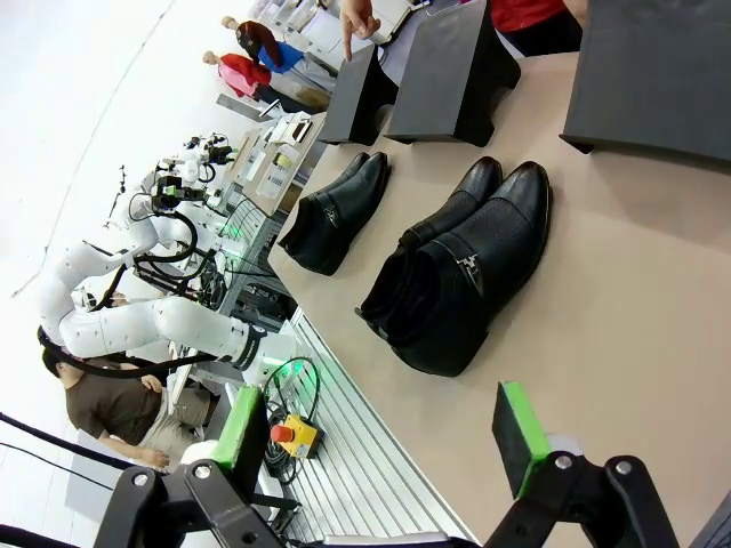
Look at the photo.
(1) I'm wondering how far pixel (489, 314) is from pixel (96, 74). I need it in m.
Solution: Roughly 4.318 m in a straight line.
(2) Looking at this photo, what's the depth of pixel (280, 50), in m?
Solution: 3.916 m or so.
(3) Not the pixel distance, the real one: how far is pixel (127, 98) from pixel (283, 343), in m?
Solution: I'd say 3.648 m.
